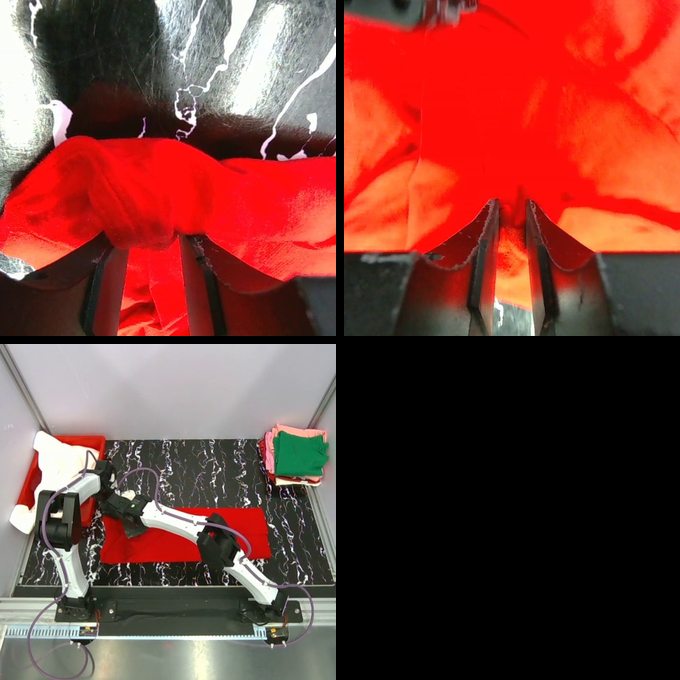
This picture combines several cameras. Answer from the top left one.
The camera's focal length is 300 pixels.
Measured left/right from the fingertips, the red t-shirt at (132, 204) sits 0.7 cm left.
